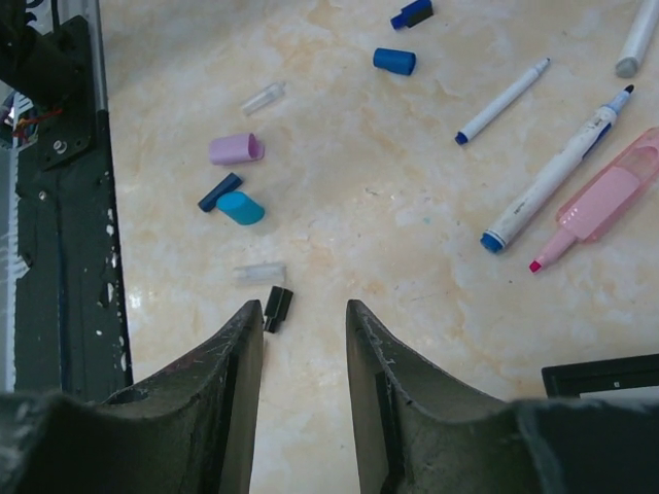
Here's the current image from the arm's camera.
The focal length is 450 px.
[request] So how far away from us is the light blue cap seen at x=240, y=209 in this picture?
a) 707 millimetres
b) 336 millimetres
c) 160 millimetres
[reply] b
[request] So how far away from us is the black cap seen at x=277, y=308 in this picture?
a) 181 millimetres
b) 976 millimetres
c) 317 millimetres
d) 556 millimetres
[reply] c
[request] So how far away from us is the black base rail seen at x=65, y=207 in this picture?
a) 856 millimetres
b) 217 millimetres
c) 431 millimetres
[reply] c
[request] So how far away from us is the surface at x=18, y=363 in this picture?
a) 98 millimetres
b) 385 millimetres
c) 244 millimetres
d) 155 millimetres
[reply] b
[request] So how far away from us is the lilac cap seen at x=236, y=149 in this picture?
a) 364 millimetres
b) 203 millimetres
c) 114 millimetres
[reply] a
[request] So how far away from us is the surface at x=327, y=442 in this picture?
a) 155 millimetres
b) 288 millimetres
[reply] b
